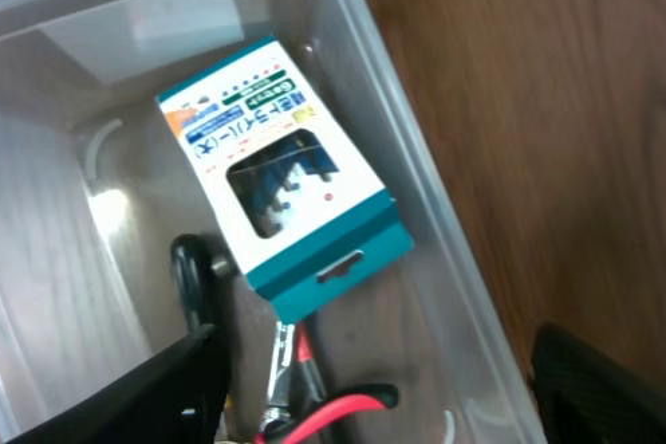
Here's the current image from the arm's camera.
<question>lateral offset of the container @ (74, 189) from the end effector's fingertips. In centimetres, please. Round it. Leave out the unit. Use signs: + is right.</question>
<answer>-18</answer>
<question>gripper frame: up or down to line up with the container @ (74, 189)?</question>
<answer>down</answer>
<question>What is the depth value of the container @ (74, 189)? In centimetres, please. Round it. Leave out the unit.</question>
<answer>25</answer>
